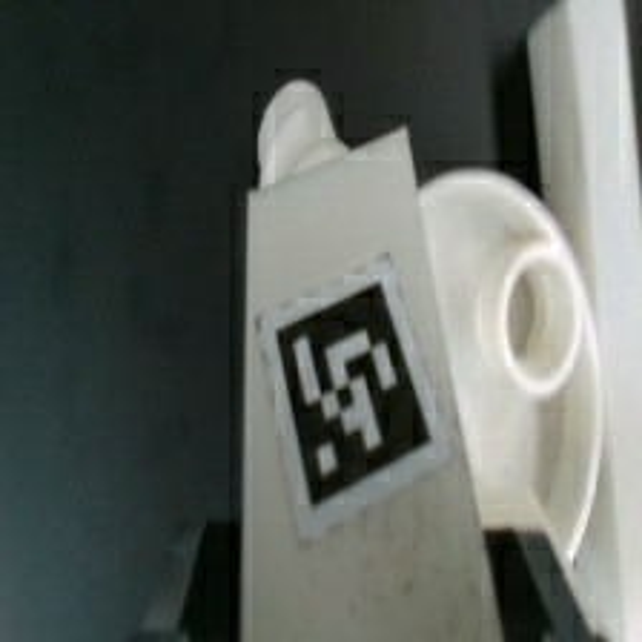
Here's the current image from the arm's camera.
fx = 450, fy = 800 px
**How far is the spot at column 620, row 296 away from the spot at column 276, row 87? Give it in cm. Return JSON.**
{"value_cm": 14.0}

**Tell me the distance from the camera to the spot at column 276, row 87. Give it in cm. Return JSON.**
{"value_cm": 18.8}

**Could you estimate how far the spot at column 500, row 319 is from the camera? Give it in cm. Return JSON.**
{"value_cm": 16.8}

